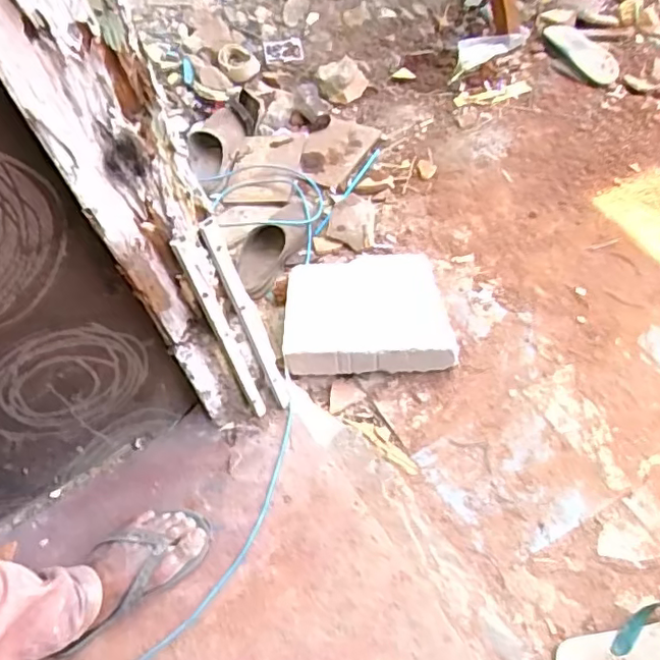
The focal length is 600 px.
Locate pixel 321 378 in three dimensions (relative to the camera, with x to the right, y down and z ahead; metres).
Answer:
(-0.015, 0.082, 1.014)

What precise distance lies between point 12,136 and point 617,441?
876 millimetres

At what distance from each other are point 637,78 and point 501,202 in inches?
21.94

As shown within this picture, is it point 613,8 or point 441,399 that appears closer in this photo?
point 441,399

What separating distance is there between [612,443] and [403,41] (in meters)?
1.29

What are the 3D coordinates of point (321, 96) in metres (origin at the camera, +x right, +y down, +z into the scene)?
(-0.022, -0.591, 1.519)

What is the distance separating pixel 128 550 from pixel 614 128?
1.32 meters

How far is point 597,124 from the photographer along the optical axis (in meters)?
1.41

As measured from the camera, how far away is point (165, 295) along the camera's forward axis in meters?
0.71

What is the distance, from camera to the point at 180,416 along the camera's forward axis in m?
0.97

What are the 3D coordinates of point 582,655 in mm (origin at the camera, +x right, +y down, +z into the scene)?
(306, 395, 729)

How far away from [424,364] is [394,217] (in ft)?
1.34

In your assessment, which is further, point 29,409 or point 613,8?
point 613,8

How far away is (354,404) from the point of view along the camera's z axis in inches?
38.56

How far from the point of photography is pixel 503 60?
159.2cm

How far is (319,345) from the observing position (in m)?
0.94

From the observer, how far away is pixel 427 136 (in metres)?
1.42

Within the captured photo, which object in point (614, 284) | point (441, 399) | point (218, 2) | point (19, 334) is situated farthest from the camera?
point (218, 2)

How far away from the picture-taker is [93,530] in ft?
2.98

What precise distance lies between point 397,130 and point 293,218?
0.41 m

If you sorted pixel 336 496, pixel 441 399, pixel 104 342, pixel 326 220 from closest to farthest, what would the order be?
pixel 104 342 < pixel 336 496 < pixel 441 399 < pixel 326 220

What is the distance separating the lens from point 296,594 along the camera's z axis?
2.655 ft

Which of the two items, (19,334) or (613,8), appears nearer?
(19,334)
